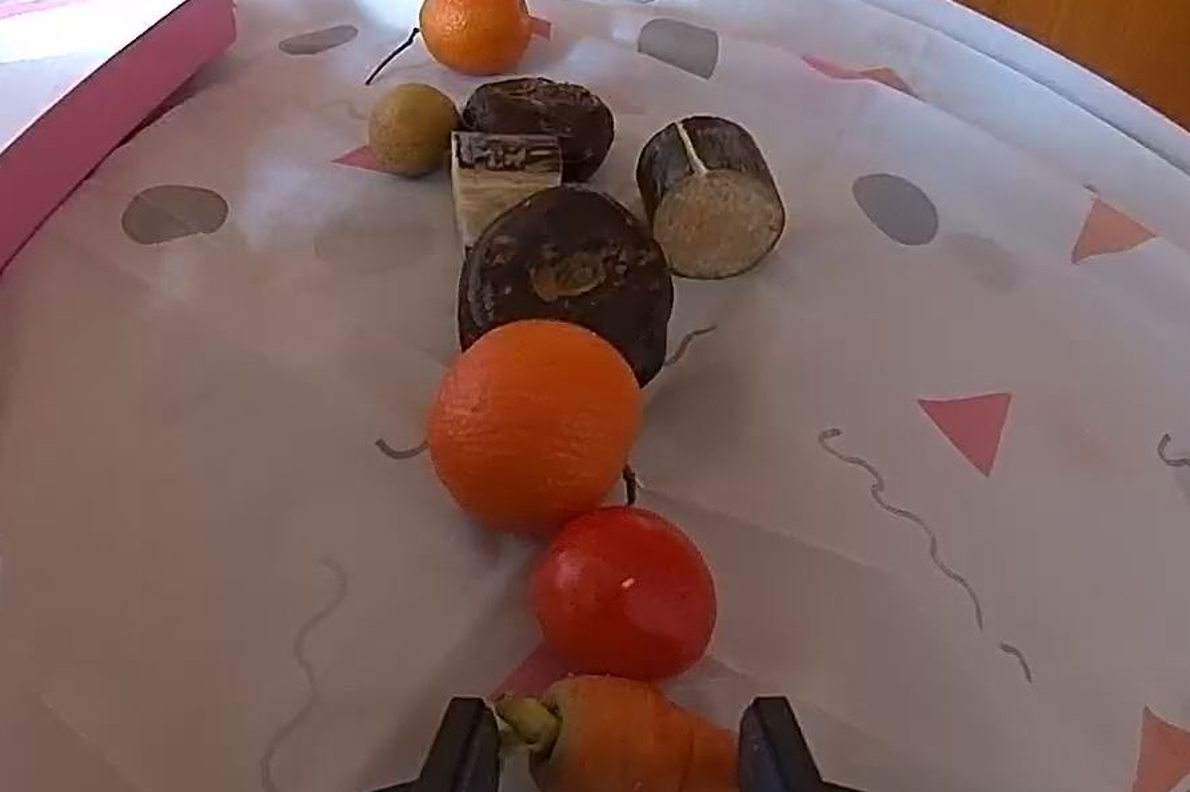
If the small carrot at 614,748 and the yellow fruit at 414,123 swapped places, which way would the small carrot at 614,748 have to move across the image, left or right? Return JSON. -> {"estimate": "left"}
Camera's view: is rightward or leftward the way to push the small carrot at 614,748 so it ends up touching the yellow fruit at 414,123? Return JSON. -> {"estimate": "leftward"}
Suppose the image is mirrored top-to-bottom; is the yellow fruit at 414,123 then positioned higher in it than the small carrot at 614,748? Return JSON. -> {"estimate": "no"}
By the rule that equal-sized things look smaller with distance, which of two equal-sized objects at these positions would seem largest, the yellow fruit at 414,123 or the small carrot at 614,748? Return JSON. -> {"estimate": "the small carrot"}
